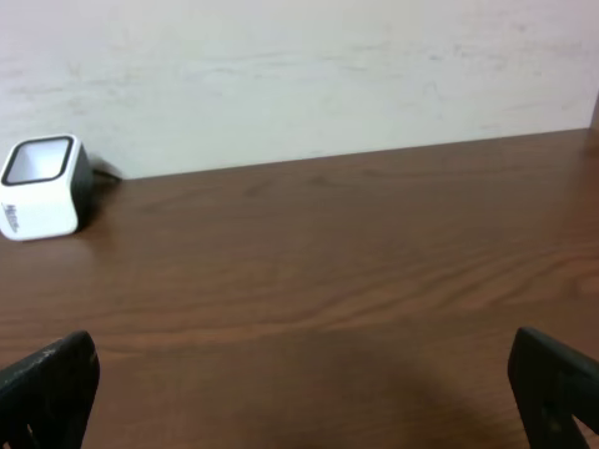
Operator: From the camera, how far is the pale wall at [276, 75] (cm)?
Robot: around 53.6 cm
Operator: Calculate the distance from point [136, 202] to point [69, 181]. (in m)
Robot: around 0.092 m
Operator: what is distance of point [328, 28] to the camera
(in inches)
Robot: around 20.2 in
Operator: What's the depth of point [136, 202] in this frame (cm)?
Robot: around 52.8 cm
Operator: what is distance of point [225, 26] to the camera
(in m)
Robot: around 0.500 m
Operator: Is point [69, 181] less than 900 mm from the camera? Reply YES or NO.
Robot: YES
